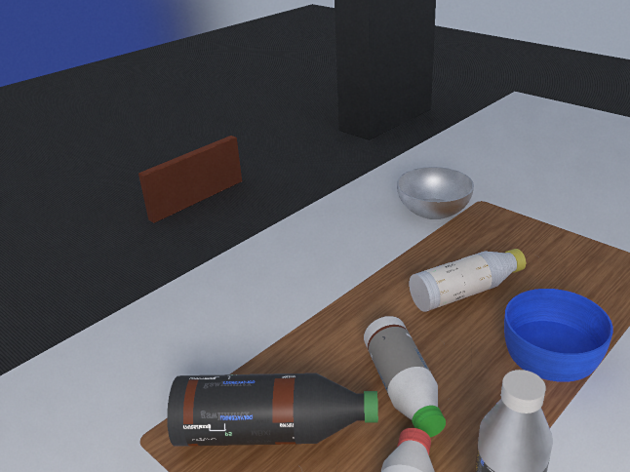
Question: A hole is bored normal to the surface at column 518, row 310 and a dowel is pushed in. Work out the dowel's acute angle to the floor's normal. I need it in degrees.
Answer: 83

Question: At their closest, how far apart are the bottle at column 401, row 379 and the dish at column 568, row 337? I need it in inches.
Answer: 4

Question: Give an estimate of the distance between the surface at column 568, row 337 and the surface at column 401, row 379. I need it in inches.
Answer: 9

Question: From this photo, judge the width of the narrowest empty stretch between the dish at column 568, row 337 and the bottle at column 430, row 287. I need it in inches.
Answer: 2

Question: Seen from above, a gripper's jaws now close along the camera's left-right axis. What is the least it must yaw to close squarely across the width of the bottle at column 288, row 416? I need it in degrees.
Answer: 86

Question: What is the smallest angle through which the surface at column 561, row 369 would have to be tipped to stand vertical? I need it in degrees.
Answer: 8

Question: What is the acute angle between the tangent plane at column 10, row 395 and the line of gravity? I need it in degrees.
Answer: 90

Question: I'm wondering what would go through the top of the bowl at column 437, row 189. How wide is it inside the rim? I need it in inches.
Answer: 4

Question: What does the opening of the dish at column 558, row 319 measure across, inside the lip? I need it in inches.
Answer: 4

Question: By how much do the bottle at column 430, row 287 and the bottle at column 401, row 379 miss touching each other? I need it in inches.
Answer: 2

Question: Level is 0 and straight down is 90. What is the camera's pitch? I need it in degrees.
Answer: 32

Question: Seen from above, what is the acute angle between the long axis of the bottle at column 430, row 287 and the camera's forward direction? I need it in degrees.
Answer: 68

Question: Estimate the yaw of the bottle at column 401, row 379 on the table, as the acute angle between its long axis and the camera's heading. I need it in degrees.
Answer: 11

